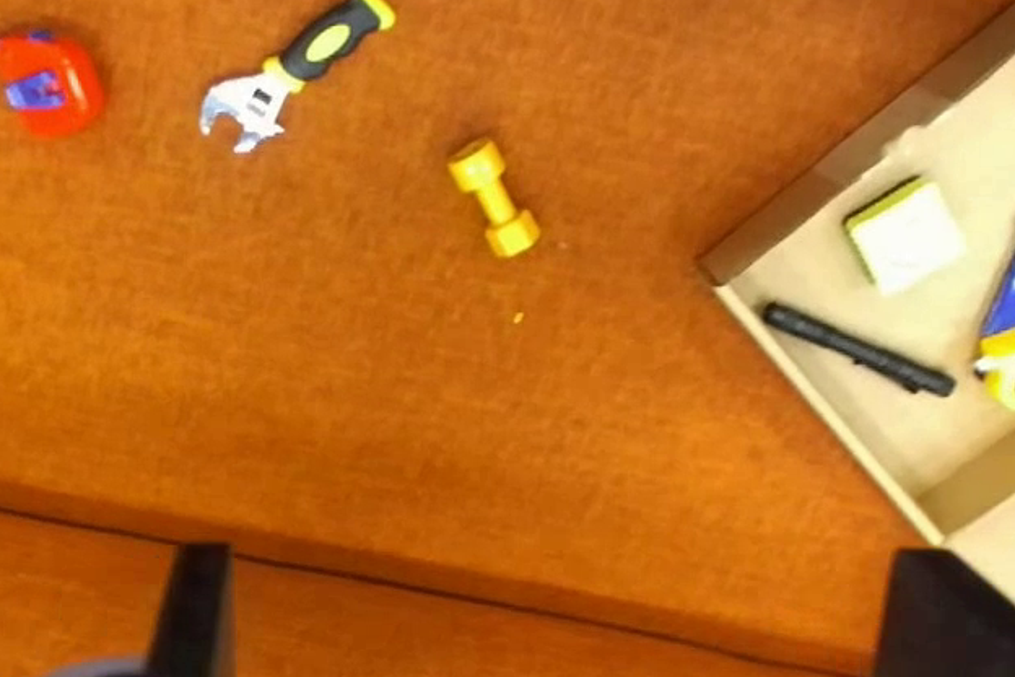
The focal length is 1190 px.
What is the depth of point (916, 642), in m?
0.153
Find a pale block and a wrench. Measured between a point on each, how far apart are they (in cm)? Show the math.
Pale block: at (906, 236), depth ≈ 71.0 cm
Wrench: at (316, 44), depth ≈ 70.3 cm
Offset across the image ≈ 36.8 cm
Depth offset = 71.0 − 70.3 = 0.7 cm
Total distance = √(offset across the image² + depth offset²) = √(36.8² + 0.7²) = 36.8 cm
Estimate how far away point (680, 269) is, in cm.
75.5
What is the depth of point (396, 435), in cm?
82.7
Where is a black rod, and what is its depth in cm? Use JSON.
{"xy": [856, 350], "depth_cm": 74.7}
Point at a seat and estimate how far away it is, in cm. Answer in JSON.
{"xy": [212, 360], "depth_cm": 81.8}
